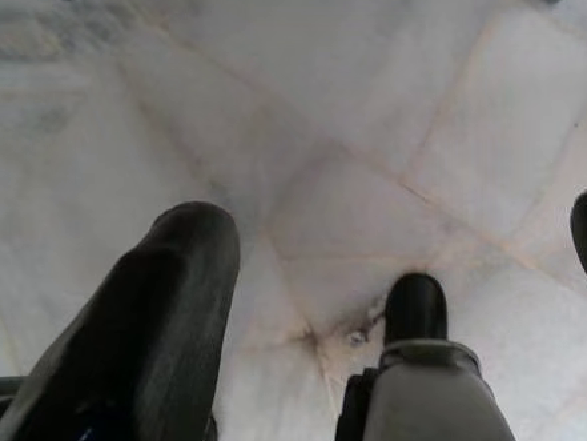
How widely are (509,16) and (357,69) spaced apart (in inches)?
7.52

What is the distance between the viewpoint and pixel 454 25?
623 millimetres

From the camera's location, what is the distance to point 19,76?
2.473 ft

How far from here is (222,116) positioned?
68.4cm

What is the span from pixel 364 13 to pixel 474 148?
214 millimetres

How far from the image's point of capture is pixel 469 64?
619 mm

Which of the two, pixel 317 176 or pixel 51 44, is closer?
pixel 317 176

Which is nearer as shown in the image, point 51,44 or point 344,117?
point 344,117

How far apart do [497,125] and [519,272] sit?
0.568 ft

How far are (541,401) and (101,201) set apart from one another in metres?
0.591

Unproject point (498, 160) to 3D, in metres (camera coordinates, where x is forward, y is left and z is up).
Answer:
(0.610, -0.241, 0.070)

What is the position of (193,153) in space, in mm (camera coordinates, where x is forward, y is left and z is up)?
(692, 125, 84)

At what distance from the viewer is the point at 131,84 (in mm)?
714

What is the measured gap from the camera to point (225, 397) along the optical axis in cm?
67.3

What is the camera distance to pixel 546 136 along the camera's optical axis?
0.599 metres

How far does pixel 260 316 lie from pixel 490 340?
27.5cm

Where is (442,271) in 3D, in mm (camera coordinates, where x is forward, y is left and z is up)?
(621, -176, -60)

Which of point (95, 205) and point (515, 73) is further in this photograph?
point (95, 205)

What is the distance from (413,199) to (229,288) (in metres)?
0.554

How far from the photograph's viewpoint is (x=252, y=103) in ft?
2.218

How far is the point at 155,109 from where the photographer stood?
0.705 meters
